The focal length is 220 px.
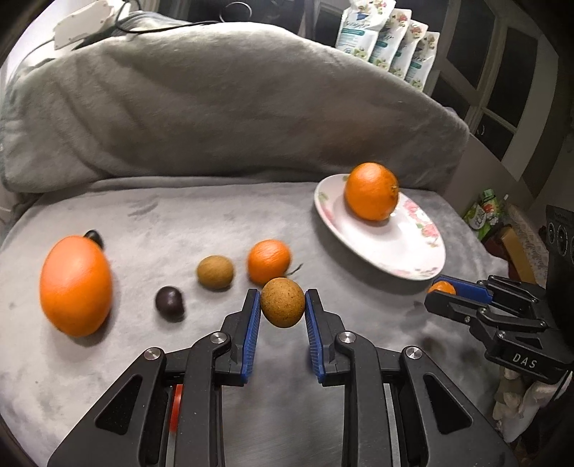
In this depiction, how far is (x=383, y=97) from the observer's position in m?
0.236

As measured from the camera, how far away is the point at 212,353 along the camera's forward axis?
2.75 inches

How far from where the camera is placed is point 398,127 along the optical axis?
280 mm

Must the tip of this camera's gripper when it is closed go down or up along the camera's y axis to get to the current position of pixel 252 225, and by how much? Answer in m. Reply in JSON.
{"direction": "up", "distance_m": 0.049}

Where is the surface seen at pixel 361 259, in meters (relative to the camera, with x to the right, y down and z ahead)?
(0.084, 0.022, 0.225)

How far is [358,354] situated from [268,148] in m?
0.239

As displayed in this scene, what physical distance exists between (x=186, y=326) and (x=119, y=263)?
0.288 ft

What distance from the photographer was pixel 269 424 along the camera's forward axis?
104mm

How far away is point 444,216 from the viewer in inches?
13.76

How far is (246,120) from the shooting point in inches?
8.38

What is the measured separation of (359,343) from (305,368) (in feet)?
0.273

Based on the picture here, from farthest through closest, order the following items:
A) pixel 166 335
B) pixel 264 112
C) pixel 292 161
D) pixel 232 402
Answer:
pixel 292 161 > pixel 264 112 > pixel 166 335 > pixel 232 402

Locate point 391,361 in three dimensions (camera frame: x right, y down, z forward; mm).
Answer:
(41, 47, 67)

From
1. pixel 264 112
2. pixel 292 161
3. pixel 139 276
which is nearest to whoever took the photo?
pixel 139 276

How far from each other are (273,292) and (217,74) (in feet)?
0.673

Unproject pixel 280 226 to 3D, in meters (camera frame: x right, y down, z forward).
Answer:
(-0.003, -0.013, 0.233)

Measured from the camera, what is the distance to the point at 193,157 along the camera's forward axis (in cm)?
23.4

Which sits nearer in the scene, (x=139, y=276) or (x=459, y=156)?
(x=139, y=276)

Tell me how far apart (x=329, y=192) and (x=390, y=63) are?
42.8cm

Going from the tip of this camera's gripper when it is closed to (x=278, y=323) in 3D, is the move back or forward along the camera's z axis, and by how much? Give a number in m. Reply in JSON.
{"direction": "back", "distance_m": 0.019}

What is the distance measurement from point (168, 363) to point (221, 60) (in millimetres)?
237

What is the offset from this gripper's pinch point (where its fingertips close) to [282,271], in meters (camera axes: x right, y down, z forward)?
(0.000, -0.010, 0.038)

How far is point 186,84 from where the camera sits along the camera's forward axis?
0.164 meters

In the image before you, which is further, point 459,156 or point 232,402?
point 459,156

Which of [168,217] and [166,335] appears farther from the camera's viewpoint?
[168,217]

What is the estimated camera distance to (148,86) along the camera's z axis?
0.493 ft

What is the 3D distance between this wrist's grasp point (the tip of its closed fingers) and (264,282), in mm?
41
